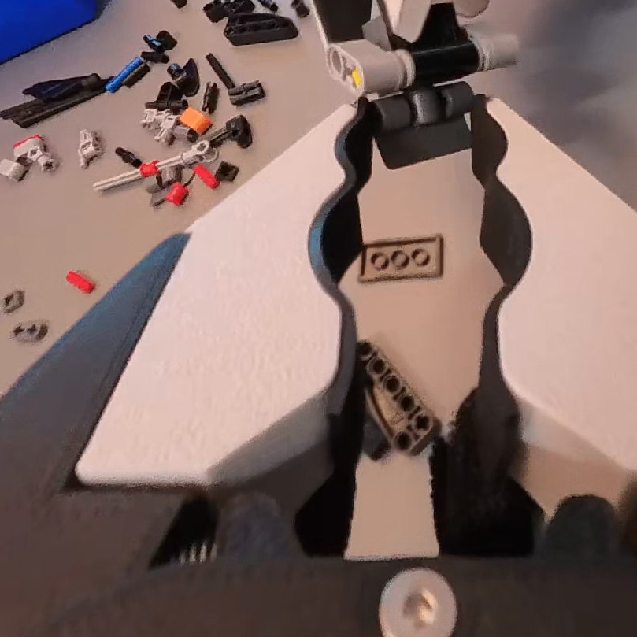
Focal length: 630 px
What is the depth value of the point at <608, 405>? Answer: ~6.9 centimeters
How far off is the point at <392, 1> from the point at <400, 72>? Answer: ~1.5 centimeters
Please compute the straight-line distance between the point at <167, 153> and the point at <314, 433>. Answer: ~26.2 centimeters
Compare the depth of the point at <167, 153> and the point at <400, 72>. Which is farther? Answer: the point at <167, 153>
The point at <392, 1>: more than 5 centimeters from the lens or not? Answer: yes
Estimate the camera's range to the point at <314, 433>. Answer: ~7.5 centimeters
